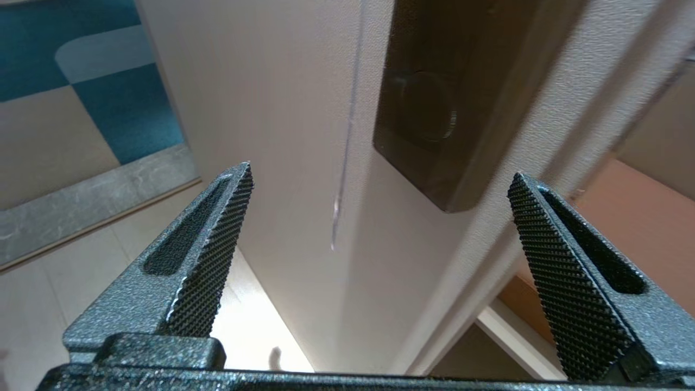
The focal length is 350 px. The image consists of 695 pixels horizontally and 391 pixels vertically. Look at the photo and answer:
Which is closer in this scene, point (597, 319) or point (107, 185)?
point (597, 319)

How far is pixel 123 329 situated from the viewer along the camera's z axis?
2.44 inches

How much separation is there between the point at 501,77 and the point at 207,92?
0.576 meters

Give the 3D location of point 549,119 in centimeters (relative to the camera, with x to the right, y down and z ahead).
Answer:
(8.3, -3.2, 14.3)

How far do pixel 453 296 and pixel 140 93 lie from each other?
1797 mm

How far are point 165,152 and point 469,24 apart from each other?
4.760 ft

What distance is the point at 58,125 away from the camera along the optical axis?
143.7 cm

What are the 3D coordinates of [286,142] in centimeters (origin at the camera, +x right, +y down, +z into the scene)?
(-6.9, -6.2, 39.7)

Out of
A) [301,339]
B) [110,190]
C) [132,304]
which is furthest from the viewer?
[110,190]

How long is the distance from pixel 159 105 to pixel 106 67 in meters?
0.439

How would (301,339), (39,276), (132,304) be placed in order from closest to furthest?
(132,304), (301,339), (39,276)

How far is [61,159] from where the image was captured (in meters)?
1.323

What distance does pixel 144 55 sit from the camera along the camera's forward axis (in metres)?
1.772

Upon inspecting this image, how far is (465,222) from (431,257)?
53mm

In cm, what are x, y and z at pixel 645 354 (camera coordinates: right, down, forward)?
(5.4, 2.8, 6.2)

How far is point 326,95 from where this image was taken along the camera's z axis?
0.279 meters

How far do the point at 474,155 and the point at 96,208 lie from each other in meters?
1.365

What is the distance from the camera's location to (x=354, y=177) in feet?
0.980

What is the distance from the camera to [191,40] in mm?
553

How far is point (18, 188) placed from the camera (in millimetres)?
1221

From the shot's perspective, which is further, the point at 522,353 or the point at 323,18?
the point at 522,353

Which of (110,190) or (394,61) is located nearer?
(394,61)

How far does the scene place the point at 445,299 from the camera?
0.264m
